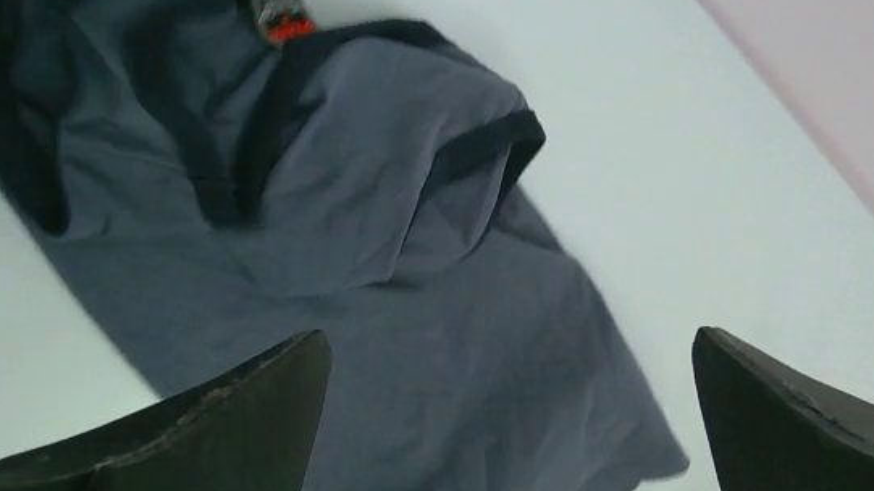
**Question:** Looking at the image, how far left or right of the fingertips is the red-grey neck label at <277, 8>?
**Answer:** Roughly 11.2 centimeters to the left for the red-grey neck label at <277, 8>.

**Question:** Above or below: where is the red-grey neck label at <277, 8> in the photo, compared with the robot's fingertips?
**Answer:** The red-grey neck label at <277, 8> appears above the robot's fingertips in the photo.

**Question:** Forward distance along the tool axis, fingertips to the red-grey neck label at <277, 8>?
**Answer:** It's 21.1 centimeters.

